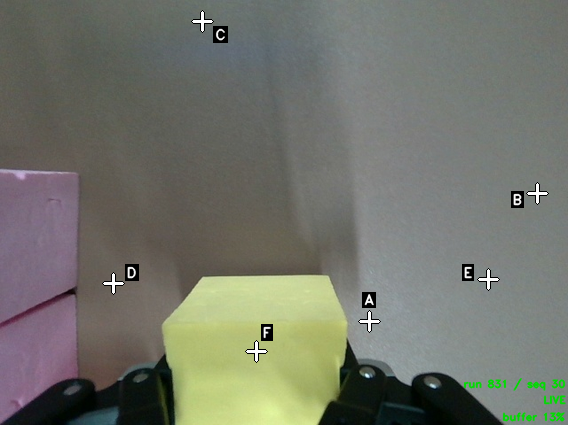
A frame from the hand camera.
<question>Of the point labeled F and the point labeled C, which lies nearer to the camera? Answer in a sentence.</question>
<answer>Comparing how far the point labeled F and the point labeled C are from the camera, the nearer is the point labeled F.</answer>
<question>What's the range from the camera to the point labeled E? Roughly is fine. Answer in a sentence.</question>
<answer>From where the picture was taken, the point labeled E is about 18 cm away.</answer>
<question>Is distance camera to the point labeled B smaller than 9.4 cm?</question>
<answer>no</answer>
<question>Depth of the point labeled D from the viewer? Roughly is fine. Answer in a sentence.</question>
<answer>The point labeled D lies at roughly 19 cm from the camera.</answer>
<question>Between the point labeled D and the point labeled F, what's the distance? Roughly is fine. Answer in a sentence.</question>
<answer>Taking depth into account, the point labeled D and the point labeled F are 12 cm apart.</answer>
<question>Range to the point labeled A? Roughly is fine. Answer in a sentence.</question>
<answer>The distance between the lens and the point labeled A is 19 cm.</answer>
